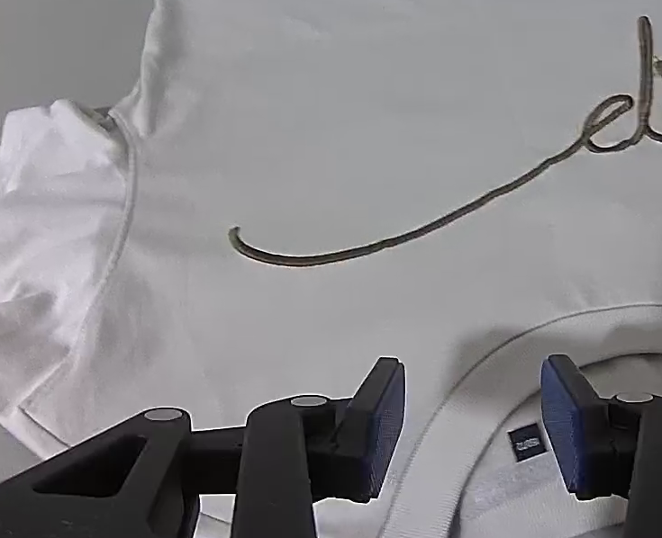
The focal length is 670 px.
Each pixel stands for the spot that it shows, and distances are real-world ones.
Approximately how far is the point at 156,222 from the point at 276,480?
228 millimetres

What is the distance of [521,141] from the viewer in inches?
11.18

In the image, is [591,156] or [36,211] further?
[36,211]

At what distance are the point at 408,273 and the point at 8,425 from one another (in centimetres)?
16.9

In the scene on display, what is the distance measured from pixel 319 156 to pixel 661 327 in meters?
0.17

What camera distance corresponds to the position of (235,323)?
258 mm

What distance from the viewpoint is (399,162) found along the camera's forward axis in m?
0.29

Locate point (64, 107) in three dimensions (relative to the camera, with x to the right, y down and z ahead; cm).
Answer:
(-14.4, -8.1, 32.8)

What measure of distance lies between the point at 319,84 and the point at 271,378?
0.534ft

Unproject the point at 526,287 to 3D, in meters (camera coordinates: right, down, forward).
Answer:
(0.072, 0.007, 0.242)

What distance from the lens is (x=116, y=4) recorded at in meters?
0.42

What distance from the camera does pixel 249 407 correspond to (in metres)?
0.24

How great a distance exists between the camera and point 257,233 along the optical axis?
0.28 m

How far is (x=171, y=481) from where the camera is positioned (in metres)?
0.09

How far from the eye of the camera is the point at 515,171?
0.28 meters

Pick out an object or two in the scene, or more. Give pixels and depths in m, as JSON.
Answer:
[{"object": "white T-shirt", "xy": [425, 47], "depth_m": 0.339}]

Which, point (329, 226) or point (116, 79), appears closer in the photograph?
point (329, 226)

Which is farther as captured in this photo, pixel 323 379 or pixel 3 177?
pixel 3 177
